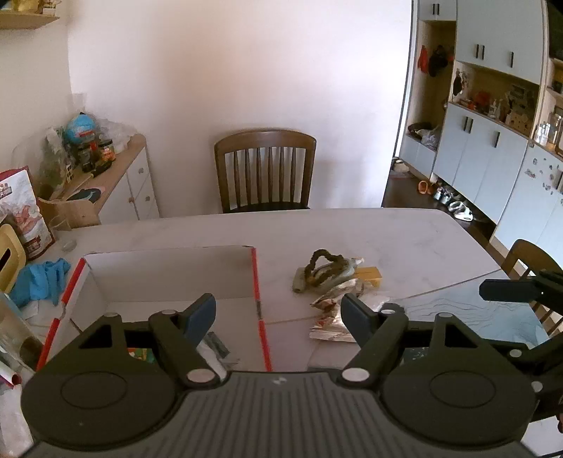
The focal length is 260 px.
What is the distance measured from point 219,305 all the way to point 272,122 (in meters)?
0.959

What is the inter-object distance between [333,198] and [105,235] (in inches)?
46.84

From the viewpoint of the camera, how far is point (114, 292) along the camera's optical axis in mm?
376

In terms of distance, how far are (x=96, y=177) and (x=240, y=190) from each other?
0.665 m

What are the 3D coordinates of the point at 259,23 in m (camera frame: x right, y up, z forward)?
(-0.078, 0.876, 0.834)

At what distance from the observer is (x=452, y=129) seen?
6.544 feet

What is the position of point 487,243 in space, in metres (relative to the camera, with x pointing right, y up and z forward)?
(1.823, -0.076, 1.772)

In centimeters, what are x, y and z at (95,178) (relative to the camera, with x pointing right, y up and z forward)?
(-63.1, 19.4, 73.3)

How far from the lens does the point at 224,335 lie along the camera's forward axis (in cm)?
36.3

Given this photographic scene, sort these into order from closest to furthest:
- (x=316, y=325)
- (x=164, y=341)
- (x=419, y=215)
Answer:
(x=164, y=341), (x=316, y=325), (x=419, y=215)

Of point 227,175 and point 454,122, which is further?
point 454,122

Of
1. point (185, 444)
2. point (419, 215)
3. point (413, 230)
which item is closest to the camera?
point (185, 444)

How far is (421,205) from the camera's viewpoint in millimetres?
2245

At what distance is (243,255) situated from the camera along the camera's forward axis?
36.8cm

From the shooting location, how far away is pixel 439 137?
7.228 ft

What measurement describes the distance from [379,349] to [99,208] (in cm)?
74.6

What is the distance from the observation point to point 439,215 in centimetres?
65.4

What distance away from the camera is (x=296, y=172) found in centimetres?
122.5

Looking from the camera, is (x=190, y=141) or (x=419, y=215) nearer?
(x=419, y=215)

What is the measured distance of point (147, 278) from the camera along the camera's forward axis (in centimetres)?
37.2

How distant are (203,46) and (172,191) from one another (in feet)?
2.309

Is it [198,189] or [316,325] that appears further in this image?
[198,189]

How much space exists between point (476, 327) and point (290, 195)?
1040 millimetres
